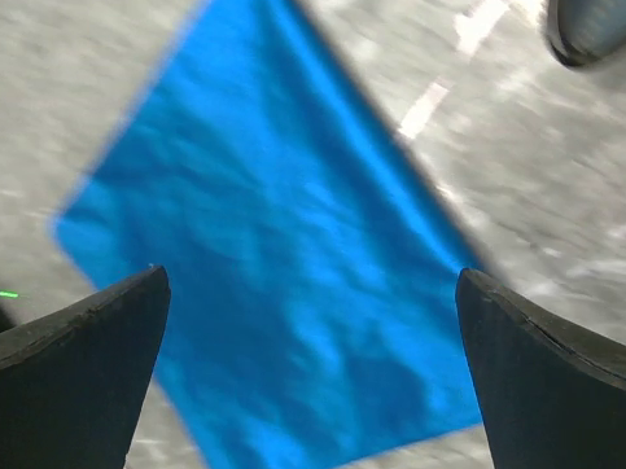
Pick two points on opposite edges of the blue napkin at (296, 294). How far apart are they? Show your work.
Actual size ≈ 24.1 cm
Endpoints: (158, 79), (395, 447)
Size in the image = √((395 - 158)² + (447 - 79)²) = 438 px
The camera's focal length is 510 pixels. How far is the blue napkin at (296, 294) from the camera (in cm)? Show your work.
Distance = focal length × actual size / size in the image = 510 × 24.1 / 438 = 28.1 cm
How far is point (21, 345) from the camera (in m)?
0.088
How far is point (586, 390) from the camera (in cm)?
7.5
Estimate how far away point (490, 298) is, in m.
0.119
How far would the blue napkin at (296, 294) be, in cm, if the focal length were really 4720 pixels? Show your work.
Distance = focal length × actual size / size in the image = 4720 × 24.1 / 438 = 259.7 cm
